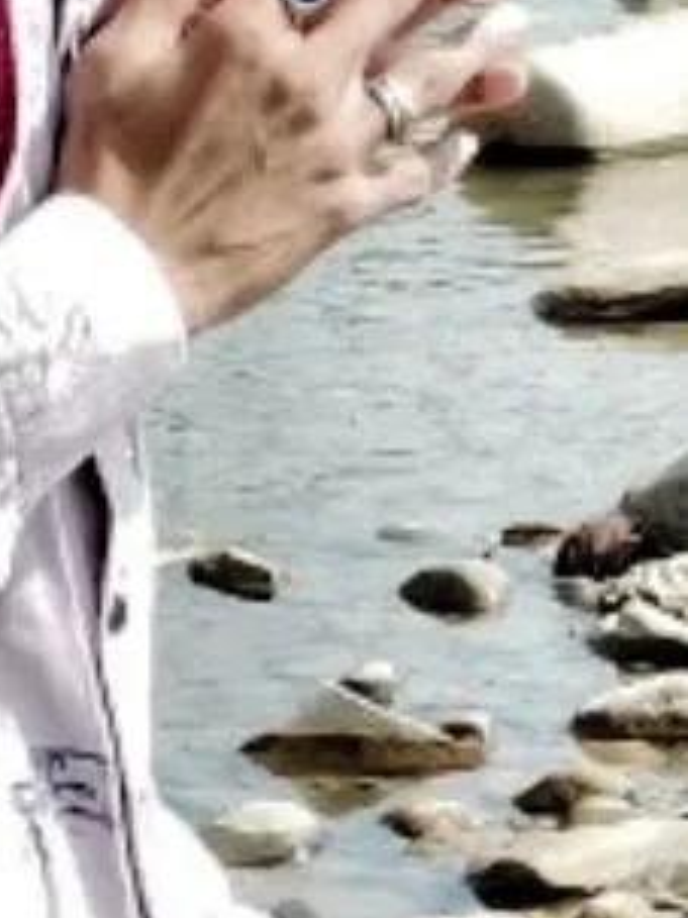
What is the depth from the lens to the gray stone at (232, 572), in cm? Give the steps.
Edges: (189, 559), (279, 588)
Real size parallel to the image plane ≈ 7.5 cm
Apparent size = √((279 − 189)² + (588 − 559)²) = 95 px
Focal length ≈ 5530 px
Depth = focal length × real size / apparent size = 5530 × 7.5 / 95 = 436.6 cm
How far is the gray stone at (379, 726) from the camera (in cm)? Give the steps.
Edges: (245, 741), (486, 757)
Real size parallel to the image plane ≈ 16.8 cm
Apparent size = √((486 − 245)² + (757 − 741)²) = 242 px
Depth = focal length × real size / apparent size = 5530 × 16.8 / 242 = 383.9 cm
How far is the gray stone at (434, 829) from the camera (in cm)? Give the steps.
Edges: (379, 815), (490, 833)
Real size parallel to the image plane ≈ 7.4 cm
Apparent size = √((490 − 379)² + (833 − 815)²) = 112 px
Depth = focal length × real size / apparent size = 5530 × 7.4 / 112 = 365.4 cm
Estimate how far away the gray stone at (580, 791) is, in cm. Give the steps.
Edges: (513, 808), (627, 780)
Real size parallel to the image plane ≈ 7.8 cm
Apparent size = √((627 − 513)² + (808 − 780)²) = 117 px
Depth = focal length × real size / apparent size = 5530 × 7.8 / 117 = 368.7 cm
